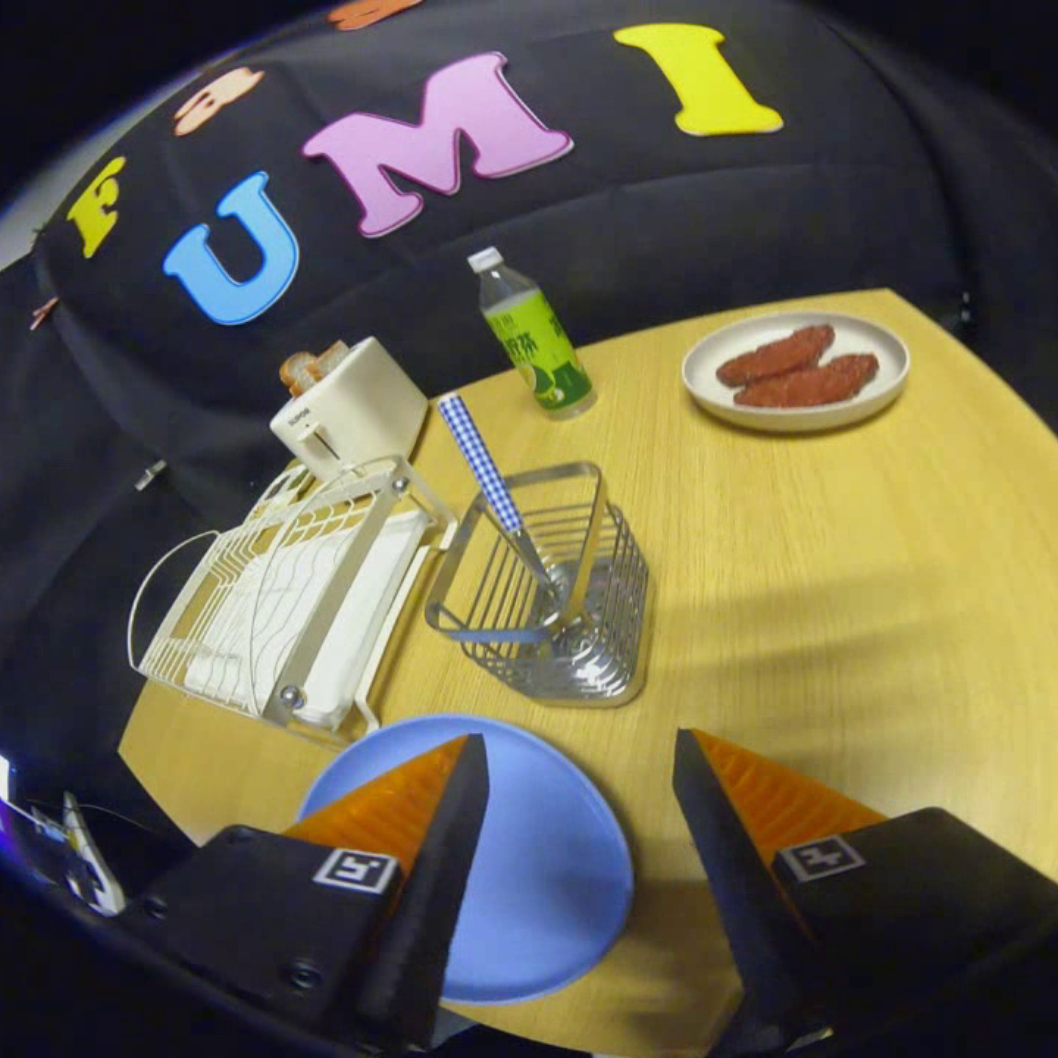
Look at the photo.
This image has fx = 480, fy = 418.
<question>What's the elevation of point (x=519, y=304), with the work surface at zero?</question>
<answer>14.5 centimeters</answer>
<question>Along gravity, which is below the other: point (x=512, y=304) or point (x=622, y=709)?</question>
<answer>point (x=622, y=709)</answer>
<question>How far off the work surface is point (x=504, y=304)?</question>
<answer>15.1 centimeters</answer>
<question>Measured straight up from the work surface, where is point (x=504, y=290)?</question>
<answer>16.5 centimeters</answer>
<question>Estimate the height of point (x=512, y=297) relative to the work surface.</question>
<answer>15.5 centimeters</answer>
